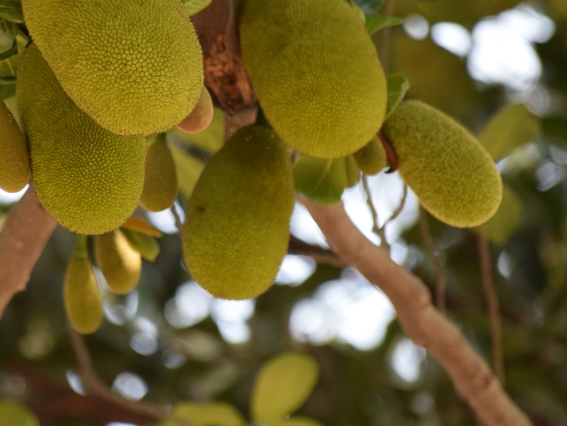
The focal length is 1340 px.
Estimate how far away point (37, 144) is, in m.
1.47
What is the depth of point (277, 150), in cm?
171.2
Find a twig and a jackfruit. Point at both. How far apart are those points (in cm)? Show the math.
Twig: pixel (492, 305), depth ≈ 233.3 cm
Jackfruit: pixel (111, 26), depth ≈ 132.5 cm
Offset across the image ≈ 73.5 cm
Depth offset = 233.3 - 132.5 = 100.8 cm
Straight-line distance = sqrt(offset across the image^2 + depth offset^2) = sqrt(73.5^2 + 100.8^2) = 124.8 cm
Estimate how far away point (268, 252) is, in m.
1.61
